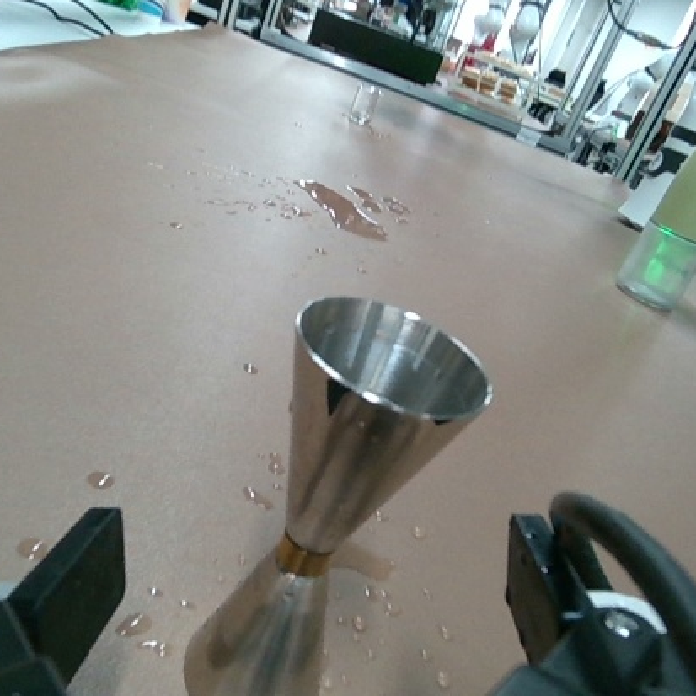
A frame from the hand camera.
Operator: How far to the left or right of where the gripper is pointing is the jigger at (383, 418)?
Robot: It comes to 0.6 in right.
